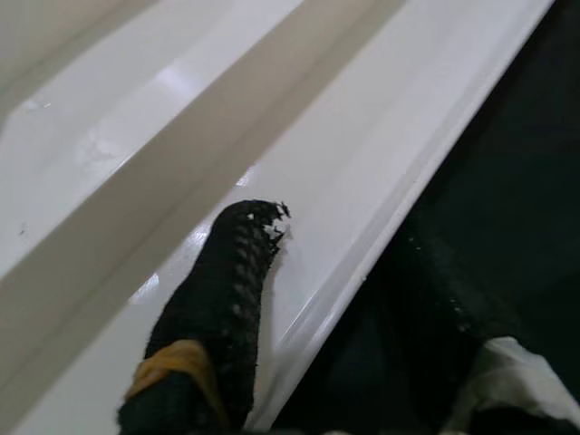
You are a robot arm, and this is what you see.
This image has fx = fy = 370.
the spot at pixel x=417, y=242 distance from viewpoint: 2.9 inches
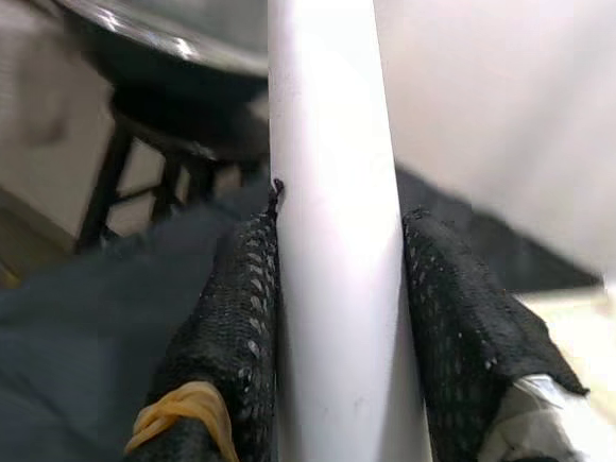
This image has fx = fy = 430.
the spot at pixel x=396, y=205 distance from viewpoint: 3.6 inches
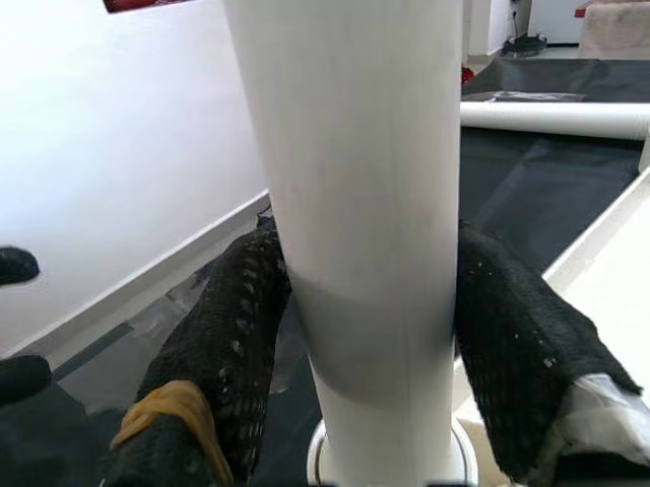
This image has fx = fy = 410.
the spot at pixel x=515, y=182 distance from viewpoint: 15.3 inches
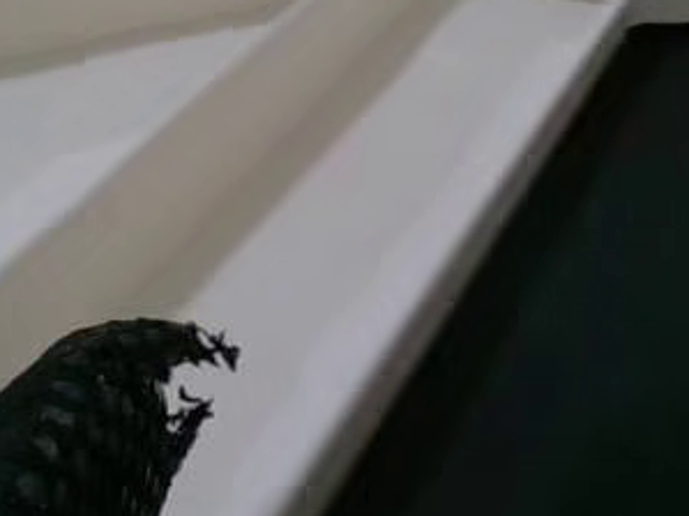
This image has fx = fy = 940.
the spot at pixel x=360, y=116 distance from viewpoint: 9.3 inches
